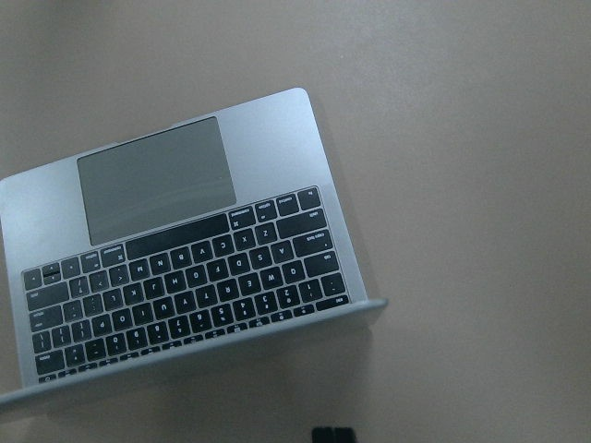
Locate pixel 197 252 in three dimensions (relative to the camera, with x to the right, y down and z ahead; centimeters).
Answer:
(-8.5, 2.8, 36.5)

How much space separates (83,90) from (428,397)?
416 mm

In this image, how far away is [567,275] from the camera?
1.101ft

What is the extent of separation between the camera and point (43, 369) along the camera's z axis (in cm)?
36.6

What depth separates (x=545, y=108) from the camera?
14.18 inches

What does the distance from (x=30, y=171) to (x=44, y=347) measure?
6.39 inches

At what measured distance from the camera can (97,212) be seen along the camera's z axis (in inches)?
15.09

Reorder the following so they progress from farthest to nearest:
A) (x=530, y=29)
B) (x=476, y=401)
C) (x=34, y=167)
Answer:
(x=34, y=167) → (x=530, y=29) → (x=476, y=401)

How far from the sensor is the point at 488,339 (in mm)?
334

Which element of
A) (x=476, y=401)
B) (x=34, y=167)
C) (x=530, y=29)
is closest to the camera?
(x=476, y=401)

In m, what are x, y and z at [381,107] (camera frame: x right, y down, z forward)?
(0.075, -0.100, 0.378)

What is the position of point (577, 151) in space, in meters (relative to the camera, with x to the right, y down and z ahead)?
(0.232, -0.056, 0.351)

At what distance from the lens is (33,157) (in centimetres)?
41.0

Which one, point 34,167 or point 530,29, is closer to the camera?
point 530,29

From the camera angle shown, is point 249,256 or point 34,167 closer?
point 249,256

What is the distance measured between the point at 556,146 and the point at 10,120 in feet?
1.65

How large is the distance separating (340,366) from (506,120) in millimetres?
249

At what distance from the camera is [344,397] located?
13.39 inches

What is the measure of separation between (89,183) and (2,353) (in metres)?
0.17

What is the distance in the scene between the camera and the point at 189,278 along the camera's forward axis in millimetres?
362

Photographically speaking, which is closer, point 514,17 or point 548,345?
point 548,345

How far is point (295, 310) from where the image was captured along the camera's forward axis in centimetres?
34.7

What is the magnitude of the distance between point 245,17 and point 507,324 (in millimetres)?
358
